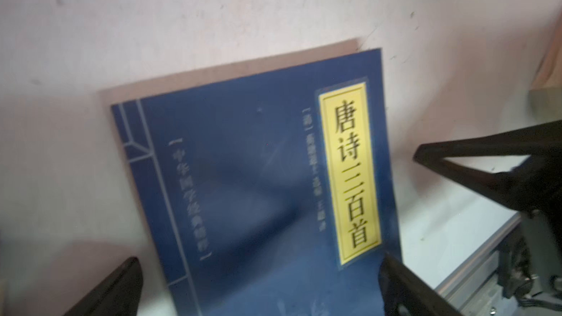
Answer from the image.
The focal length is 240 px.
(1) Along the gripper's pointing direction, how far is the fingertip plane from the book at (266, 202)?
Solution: 31 millimetres.
